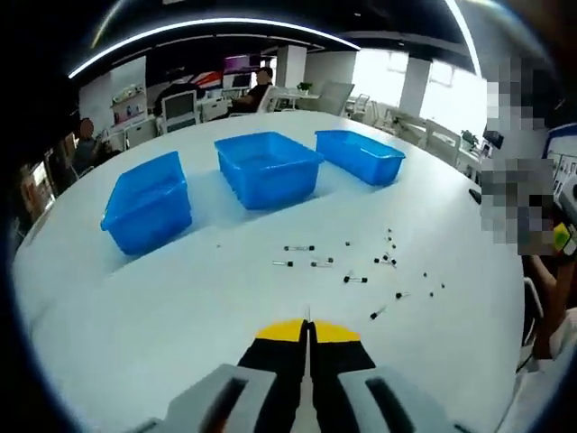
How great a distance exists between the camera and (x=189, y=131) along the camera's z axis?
0.587 m

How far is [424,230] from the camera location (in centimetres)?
24.3

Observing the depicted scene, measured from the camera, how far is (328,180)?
316 millimetres

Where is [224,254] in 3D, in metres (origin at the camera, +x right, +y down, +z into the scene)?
(-0.081, 0.021, 0.183)

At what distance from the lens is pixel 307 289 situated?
0.165 meters

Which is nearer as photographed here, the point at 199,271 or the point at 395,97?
the point at 199,271

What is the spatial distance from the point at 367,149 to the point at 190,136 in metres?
0.584

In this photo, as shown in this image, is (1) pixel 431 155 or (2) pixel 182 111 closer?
(1) pixel 431 155

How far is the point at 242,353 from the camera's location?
0.383 feet

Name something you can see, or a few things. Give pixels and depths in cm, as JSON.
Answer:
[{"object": "white bench", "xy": [180, 325], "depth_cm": 12.3}]

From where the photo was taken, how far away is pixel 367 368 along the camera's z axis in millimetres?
60

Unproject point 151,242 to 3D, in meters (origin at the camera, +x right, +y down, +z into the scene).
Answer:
(-0.181, 0.010, 0.175)

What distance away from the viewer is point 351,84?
3.452ft

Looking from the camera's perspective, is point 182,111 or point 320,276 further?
point 182,111

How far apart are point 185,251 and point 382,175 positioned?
32.9cm

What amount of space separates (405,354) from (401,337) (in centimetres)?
1.6

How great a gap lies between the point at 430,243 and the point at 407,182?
0.191 meters

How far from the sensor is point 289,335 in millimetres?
88
